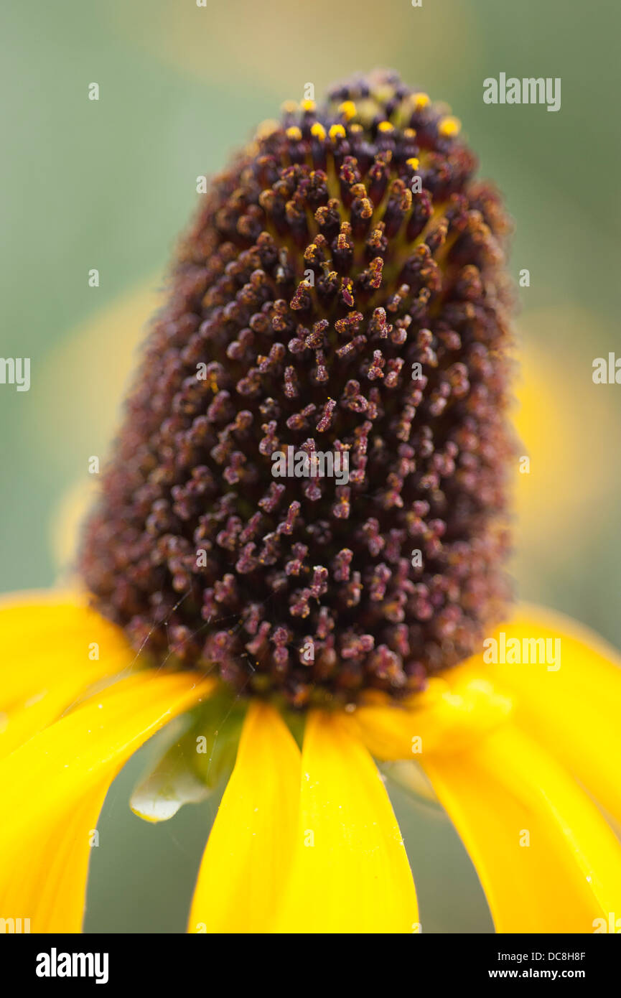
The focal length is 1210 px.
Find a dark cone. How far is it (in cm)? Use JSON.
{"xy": [331, 372], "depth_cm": 8.0}
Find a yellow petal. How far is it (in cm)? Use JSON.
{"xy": [252, 832], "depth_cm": 7.0}
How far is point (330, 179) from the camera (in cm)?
8.2
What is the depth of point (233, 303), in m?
0.081
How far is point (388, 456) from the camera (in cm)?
8.1
